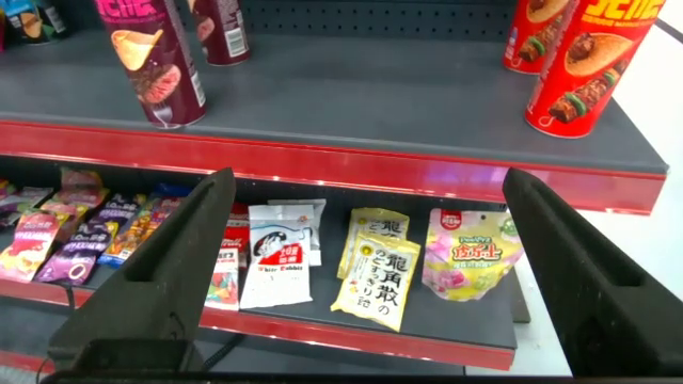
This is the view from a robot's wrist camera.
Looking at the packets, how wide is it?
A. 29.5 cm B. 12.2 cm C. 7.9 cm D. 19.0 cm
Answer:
B.
